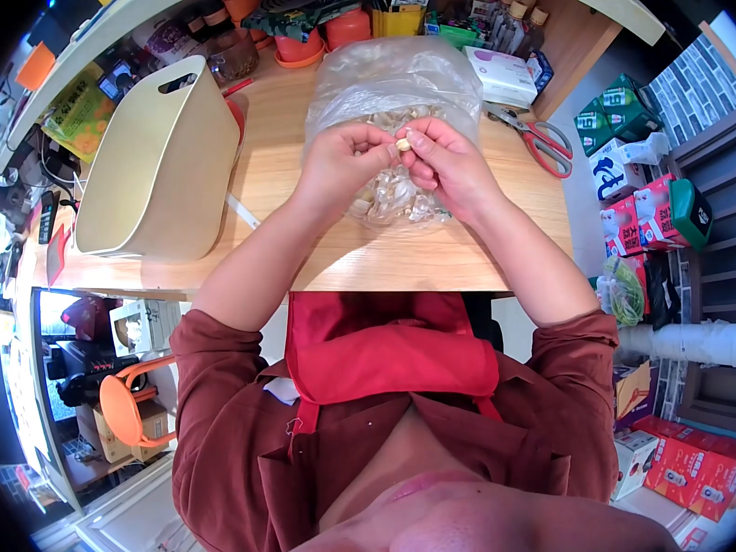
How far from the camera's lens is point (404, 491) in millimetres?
78

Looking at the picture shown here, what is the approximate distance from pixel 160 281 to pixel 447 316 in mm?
528

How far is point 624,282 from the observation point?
796mm

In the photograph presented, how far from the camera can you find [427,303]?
617mm

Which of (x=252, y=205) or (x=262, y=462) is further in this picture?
(x=252, y=205)

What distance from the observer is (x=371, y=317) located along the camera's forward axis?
61.9 cm

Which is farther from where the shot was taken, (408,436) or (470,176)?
(470,176)

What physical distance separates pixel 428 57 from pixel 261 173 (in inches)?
10.68

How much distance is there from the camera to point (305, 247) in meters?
0.29

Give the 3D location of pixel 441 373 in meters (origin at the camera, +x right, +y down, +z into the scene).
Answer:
(0.069, 0.093, 0.253)

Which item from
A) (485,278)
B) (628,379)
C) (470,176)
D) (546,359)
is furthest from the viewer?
(628,379)

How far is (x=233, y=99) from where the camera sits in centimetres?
38.0

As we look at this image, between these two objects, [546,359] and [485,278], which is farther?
[485,278]

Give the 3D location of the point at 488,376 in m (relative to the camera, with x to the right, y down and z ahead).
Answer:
(0.118, 0.099, 0.249)

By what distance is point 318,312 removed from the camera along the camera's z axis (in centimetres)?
57.2

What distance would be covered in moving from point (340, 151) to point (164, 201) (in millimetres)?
179

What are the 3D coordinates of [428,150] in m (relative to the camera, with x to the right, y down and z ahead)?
(0.056, -0.120, 0.247)

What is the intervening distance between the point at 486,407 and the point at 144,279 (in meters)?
0.49

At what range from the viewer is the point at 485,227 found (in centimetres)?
27.0

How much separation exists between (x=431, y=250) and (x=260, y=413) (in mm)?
261

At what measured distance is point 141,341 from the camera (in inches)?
33.67

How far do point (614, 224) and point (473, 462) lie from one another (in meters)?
1.46

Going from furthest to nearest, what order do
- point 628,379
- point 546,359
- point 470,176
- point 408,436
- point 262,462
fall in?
point 628,379 > point 546,359 > point 470,176 > point 408,436 > point 262,462
